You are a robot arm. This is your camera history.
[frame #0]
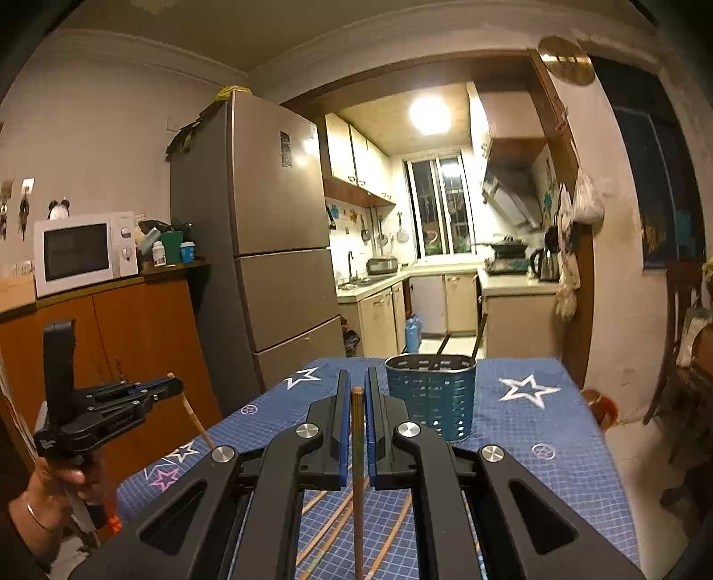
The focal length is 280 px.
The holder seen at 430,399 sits 16.0 inches from the camera.
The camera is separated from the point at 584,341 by 40.3 inches.
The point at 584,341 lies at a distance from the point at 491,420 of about 42.5 inches.
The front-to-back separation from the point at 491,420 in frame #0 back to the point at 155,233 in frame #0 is 13.4 inches.
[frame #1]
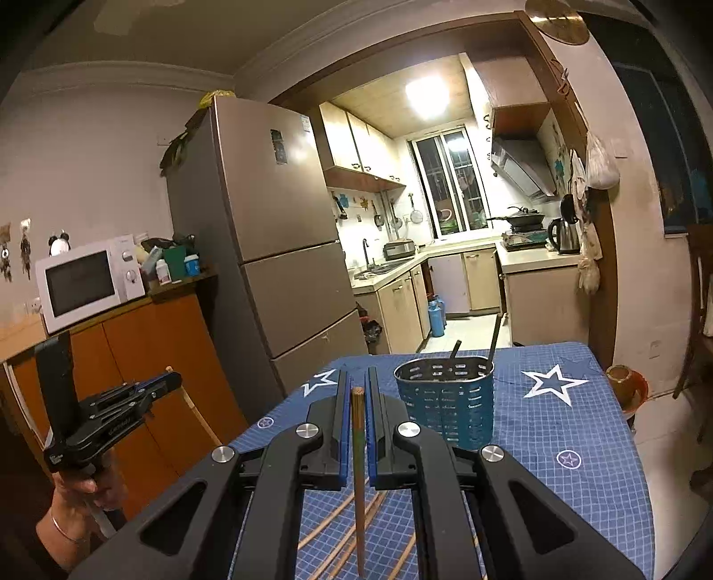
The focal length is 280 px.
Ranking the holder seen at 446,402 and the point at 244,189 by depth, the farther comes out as the point at 244,189.
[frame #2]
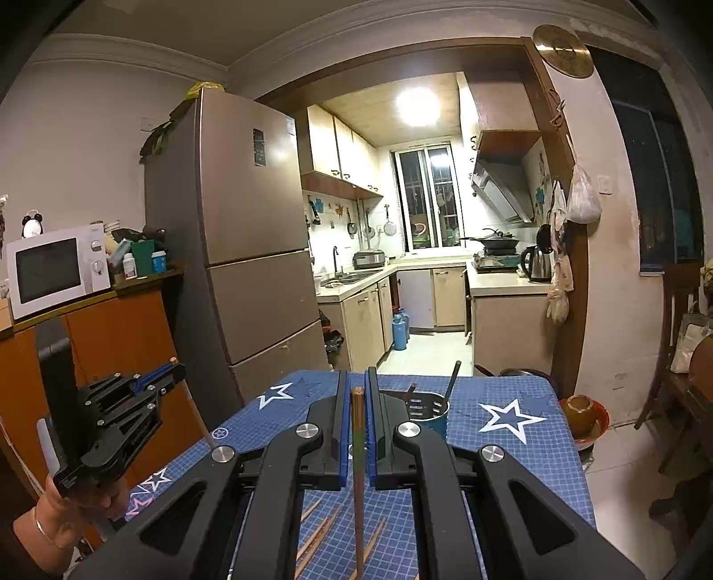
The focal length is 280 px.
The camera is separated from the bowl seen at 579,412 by 32.2 inches.
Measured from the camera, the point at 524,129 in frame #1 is 53.5 inches away.
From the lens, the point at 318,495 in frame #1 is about 13.8 inches away.
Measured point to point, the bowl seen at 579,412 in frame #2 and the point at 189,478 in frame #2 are 52.7 inches apart.
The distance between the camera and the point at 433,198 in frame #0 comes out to 128.4 inches.
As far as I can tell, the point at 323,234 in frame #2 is 103.7 inches from the camera.
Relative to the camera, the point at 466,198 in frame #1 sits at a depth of 119.3 inches.
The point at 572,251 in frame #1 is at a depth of 46.1 inches.
